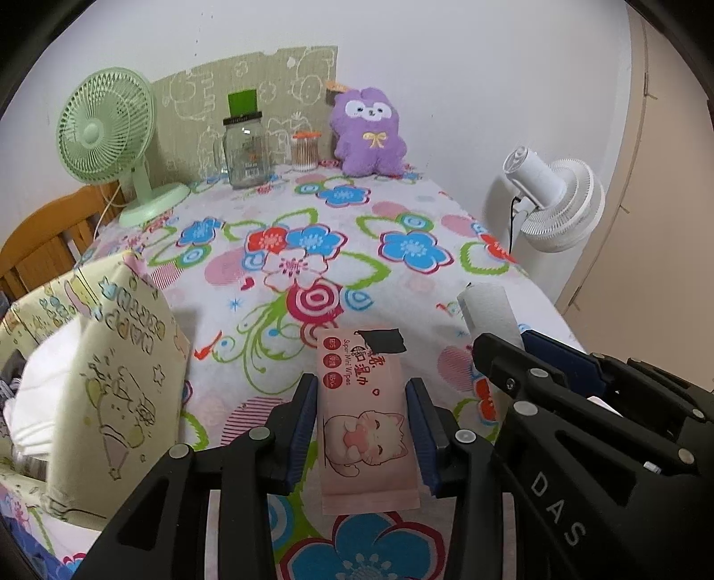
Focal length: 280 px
The estimated depth of the roll located at (487, 310) from the camera is 13.5cm.
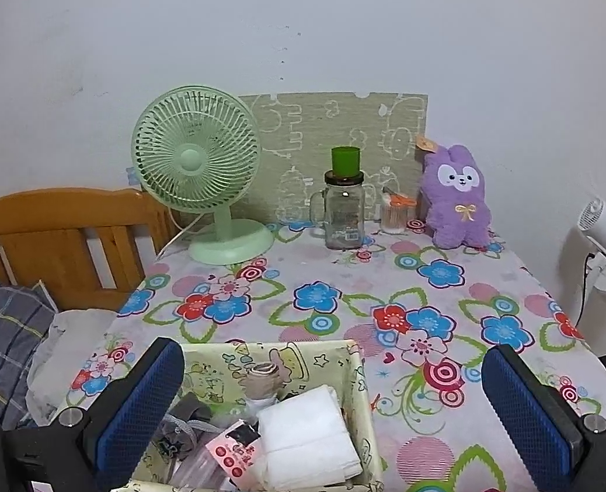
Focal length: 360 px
The estimated depth of point (104, 292) from the camera is 90.9cm.
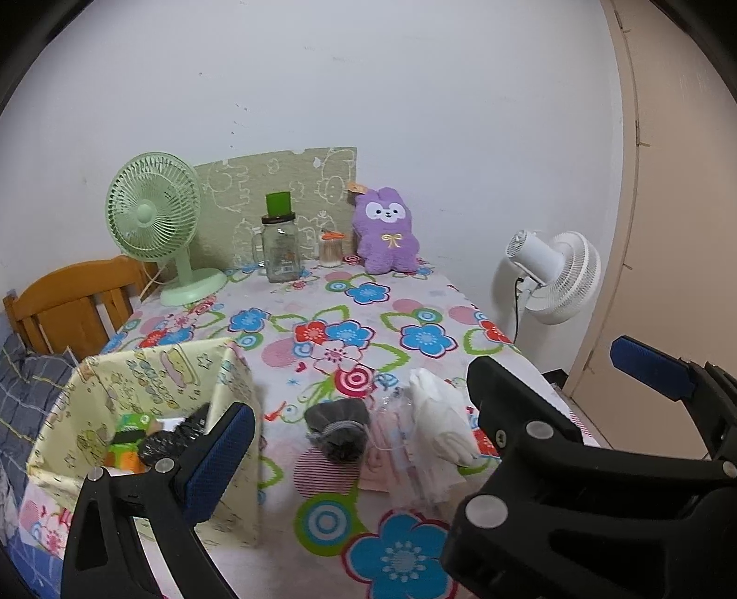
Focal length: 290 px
The estimated depth of the yellow fabric box located at (150, 385) from the camera is 21.6cm.
